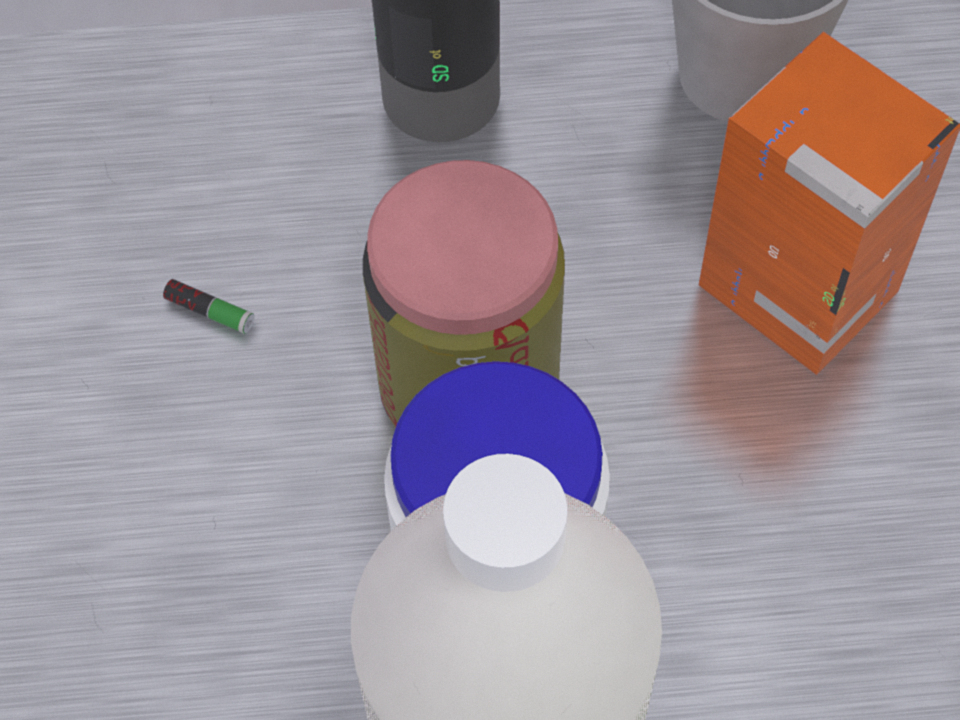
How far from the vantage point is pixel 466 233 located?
2.221 feet

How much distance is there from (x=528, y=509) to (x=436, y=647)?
54mm

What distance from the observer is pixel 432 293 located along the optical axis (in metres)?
0.66

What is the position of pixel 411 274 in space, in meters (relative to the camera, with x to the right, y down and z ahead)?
(-0.027, -0.033, 0.668)

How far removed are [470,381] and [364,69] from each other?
0.31m

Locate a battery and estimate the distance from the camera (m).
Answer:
(208, 306), 0.796 m

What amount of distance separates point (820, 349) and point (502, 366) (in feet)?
0.69

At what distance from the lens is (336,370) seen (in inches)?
31.11

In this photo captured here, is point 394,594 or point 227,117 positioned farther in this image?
point 227,117

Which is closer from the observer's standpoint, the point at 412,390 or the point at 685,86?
the point at 412,390

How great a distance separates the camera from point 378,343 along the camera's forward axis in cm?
71.2

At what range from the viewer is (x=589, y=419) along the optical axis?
60.3 cm

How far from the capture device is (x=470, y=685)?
44.6cm

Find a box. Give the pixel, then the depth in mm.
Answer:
(822,199), 686 mm

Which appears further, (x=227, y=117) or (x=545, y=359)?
(x=227, y=117)

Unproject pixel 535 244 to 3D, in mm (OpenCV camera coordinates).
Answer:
(22, -45, 674)

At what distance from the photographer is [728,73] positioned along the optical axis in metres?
0.81

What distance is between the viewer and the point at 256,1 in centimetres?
188.5

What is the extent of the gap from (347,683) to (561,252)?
201 millimetres
